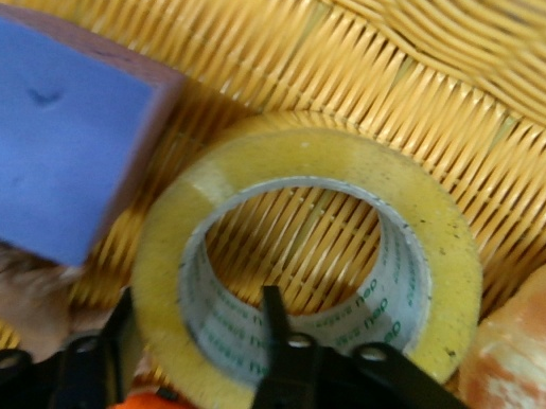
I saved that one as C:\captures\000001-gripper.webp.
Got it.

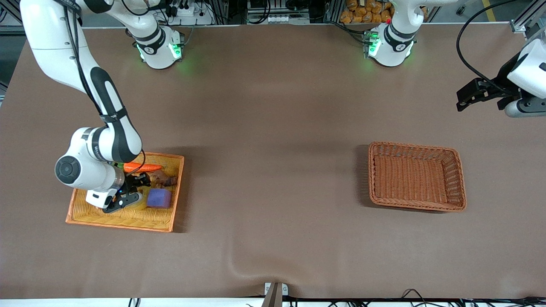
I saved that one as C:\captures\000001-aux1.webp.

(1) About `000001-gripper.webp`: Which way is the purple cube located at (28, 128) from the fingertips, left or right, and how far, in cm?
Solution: left 4.5
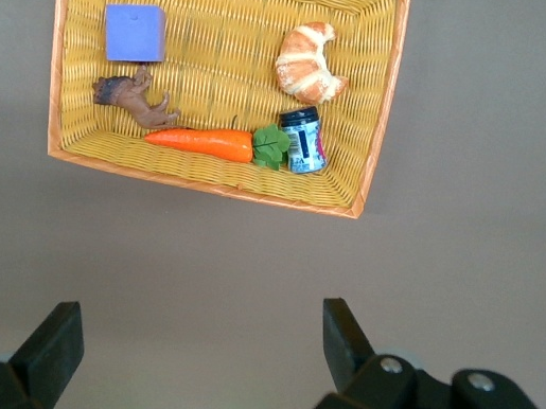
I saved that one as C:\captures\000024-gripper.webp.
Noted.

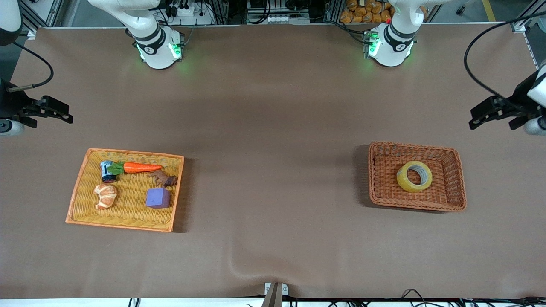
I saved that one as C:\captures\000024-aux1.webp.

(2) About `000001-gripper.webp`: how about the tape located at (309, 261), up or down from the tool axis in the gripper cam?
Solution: up
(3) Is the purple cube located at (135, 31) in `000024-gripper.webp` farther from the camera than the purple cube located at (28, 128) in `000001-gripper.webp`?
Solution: yes
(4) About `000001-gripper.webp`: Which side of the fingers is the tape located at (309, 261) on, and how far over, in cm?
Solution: right 4.5
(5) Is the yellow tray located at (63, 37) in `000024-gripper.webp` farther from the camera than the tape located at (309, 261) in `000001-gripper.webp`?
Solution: yes
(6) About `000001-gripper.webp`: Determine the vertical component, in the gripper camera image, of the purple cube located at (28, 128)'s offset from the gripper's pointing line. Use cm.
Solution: up 7.3
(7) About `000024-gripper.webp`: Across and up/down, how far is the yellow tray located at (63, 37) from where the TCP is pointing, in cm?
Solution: left 17.8, up 15.9
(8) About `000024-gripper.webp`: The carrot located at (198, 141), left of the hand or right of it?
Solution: left
